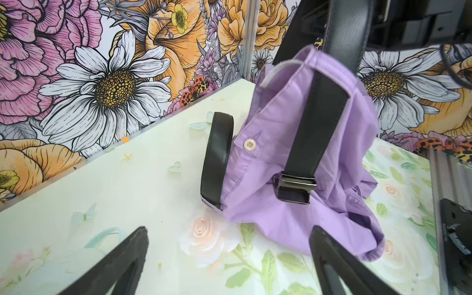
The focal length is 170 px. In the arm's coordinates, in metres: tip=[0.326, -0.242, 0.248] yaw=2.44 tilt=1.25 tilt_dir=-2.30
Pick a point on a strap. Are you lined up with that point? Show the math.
Strap: at (349, 13)
Spot straight below the gripper: (221, 288)
Gap right in the image ≈ 0.082 m
Gap up in the image ≈ 0.114 m
Image right, in the arm's axes = (cos(yaw), sin(yaw)) = (cos(2.44), sin(2.44)) = (-0.764, 0.645)
Image up, in the arm's axes = (-sin(yaw), cos(yaw)) = (-0.645, -0.764)
Move = gap right × image right + gap up × image up = 0.082 × (-0.764, 0.645) + 0.114 × (-0.645, -0.764) = (-0.136, -0.034) m
New position = tip + move = (0.326, -0.242) + (-0.136, -0.034) = (0.190, -0.276) m
Distance to move = √((-0.136)² + (-0.034)²) = 0.140 m
Lined up (within 0.02 m)? 0.140 ≥ 0.02, so no
